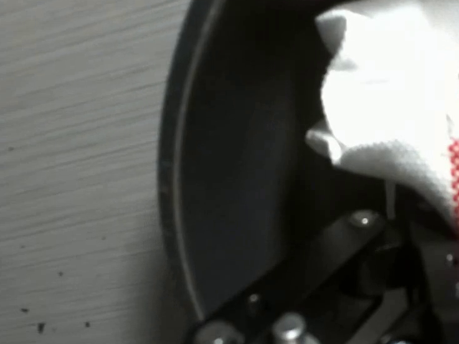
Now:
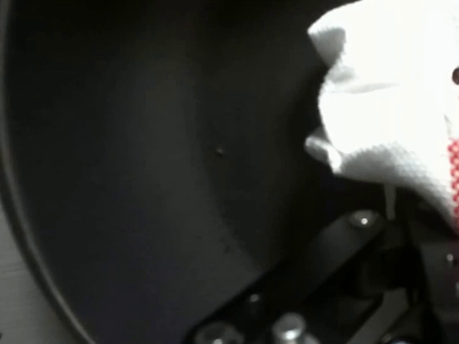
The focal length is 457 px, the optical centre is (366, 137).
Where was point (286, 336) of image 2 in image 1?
on the gripper
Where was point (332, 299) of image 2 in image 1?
on the gripper
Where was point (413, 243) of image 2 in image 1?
on the gripper
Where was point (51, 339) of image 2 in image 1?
out of view
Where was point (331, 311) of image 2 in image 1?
on the gripper
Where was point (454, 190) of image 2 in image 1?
moved
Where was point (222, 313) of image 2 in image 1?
on the gripper
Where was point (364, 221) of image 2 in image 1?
on the gripper
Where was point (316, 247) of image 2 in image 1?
on the gripper
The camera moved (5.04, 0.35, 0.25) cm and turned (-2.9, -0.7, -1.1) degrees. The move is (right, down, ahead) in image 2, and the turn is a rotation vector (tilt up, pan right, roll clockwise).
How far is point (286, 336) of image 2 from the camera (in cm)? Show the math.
Same point in image 1: it moves with the camera, so can't triangulate
Estimated depth ≈ 8.3 cm
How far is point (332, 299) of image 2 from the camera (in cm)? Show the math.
Same point in image 1: it moves with the camera, so can't triangulate
Estimated depth ≈ 9.9 cm
